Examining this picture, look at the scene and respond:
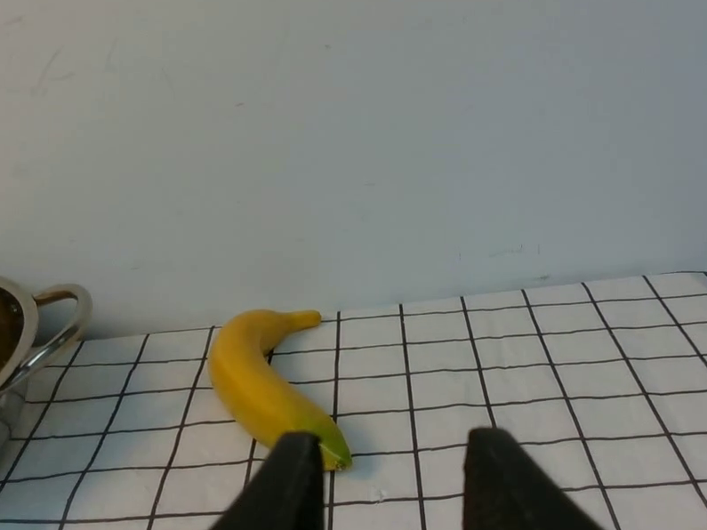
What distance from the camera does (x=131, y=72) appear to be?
525 mm

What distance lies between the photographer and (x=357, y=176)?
1.858 feet

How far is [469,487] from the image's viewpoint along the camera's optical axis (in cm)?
10.9

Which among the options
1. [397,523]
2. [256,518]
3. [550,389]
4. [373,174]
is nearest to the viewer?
[256,518]

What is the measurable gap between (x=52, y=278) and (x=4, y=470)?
158mm

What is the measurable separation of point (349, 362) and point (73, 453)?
18.3 centimetres

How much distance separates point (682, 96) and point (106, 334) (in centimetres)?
45.0

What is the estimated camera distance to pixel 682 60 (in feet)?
1.763

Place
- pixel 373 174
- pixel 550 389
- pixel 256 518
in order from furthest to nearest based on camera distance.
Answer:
pixel 373 174 > pixel 550 389 > pixel 256 518

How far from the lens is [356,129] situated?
1.806 feet

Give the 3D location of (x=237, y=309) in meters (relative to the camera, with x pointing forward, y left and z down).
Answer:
(0.612, 0.088, 0.034)

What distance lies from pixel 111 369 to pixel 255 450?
15.3cm

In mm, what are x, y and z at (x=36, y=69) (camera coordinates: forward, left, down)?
(521, 201, -124)

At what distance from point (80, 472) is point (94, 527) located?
5.0cm

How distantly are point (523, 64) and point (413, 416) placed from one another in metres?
0.242

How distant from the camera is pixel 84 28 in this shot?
1.675 ft

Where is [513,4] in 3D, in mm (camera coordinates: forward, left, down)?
(516, -102, -165)

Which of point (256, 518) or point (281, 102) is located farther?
point (281, 102)

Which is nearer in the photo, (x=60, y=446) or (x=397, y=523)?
(x=397, y=523)

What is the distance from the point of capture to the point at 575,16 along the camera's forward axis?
521 millimetres

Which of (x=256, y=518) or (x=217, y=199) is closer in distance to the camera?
(x=256, y=518)

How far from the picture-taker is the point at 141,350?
58.9 centimetres

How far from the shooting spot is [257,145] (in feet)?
1.811
